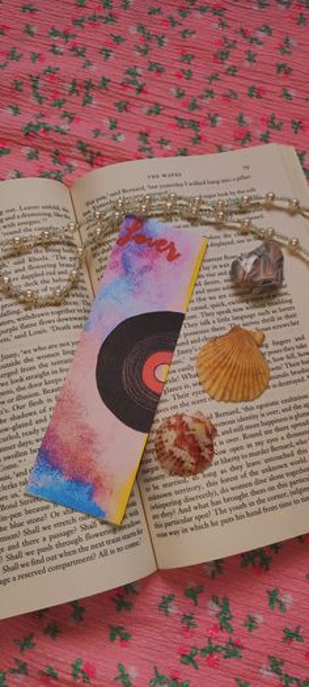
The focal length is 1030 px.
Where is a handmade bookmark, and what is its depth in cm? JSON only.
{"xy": [118, 371], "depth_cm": 51.8}
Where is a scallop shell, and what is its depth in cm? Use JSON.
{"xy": [233, 366], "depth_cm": 51.8}
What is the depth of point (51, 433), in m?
0.501
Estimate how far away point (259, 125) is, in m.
0.610
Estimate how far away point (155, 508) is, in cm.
50.0
